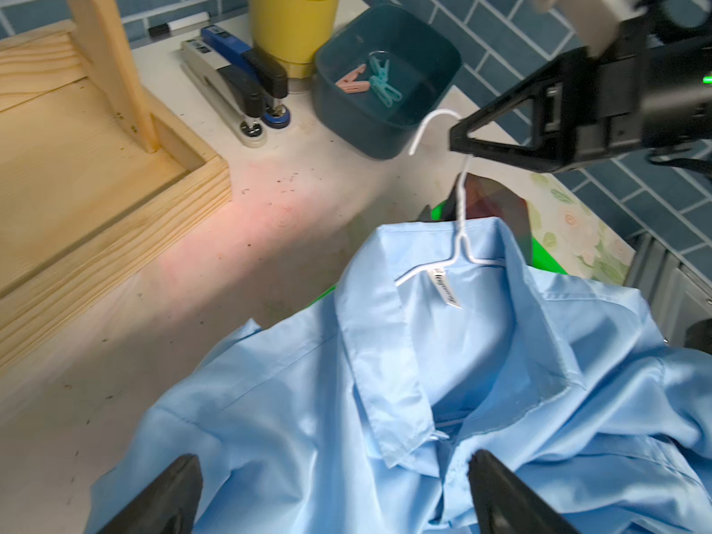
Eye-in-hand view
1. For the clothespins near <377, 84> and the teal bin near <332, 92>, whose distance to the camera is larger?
The clothespins is farther.
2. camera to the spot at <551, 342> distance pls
Close to 203 mm.
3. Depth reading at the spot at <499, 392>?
The spot at <499, 392> sits about 209 mm away.
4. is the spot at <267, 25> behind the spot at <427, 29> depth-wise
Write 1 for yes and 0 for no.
0
